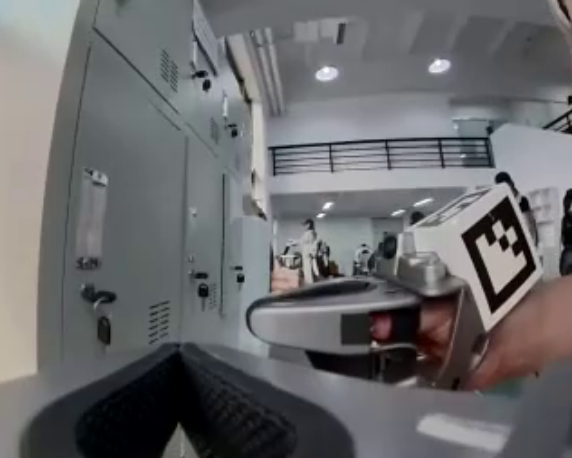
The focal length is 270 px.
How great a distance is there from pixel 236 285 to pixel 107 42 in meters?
0.847

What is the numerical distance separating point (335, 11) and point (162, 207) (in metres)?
1.911

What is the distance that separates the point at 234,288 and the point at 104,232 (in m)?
0.706

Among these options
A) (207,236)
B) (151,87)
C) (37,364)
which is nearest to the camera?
(37,364)

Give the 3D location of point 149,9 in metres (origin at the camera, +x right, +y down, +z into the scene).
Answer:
(-0.201, -0.380, 0.344)

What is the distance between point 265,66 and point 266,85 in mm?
719

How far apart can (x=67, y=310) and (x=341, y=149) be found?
747.1 cm

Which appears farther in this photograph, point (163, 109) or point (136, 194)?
point (163, 109)

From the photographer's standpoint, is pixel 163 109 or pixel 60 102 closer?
pixel 60 102

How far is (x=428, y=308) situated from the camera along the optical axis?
0.543 feet

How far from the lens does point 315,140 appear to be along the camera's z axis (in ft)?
23.584

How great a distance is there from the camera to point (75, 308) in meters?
0.205

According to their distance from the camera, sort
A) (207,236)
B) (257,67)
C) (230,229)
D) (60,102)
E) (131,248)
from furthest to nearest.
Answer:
(257,67), (230,229), (207,236), (131,248), (60,102)

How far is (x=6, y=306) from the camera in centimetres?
15.9

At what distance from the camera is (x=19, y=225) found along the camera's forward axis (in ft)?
0.543

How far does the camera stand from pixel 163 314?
401mm

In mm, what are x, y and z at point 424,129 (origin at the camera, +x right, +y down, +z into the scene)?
(3645, -2430, 6968)

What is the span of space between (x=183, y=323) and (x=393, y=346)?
1.396 ft

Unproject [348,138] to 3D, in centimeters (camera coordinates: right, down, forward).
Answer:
(166.9, -227.4, 713.1)

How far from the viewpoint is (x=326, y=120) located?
23.569 ft

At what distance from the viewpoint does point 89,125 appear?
223 millimetres

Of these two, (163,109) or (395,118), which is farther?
(395,118)

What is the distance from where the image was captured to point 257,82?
19.389ft
